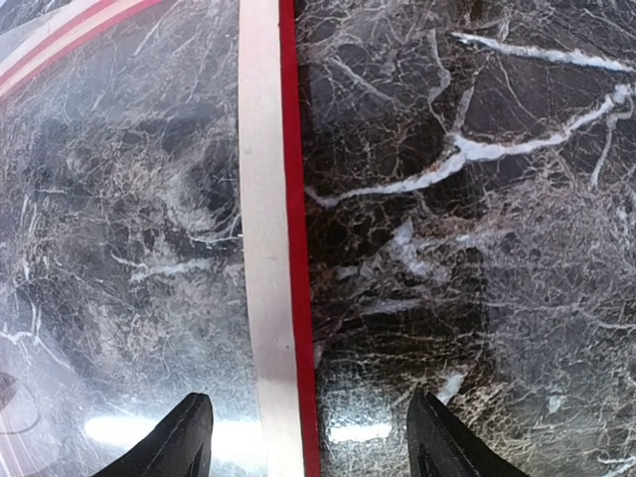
- Which of these is closer to the viewer: pixel column 381, row 295 or pixel column 157, row 12?
= pixel column 381, row 295
- Pixel column 119, row 81 and pixel column 270, row 454: which of them is farther from the lens?
= pixel column 119, row 81
- Which one is more in the foreground, pixel column 156, row 347 or pixel column 561, row 80?
= pixel column 561, row 80
- Distance, pixel column 119, row 81 to pixel column 561, row 80, in cm? Leave out the unit.
= 20.6
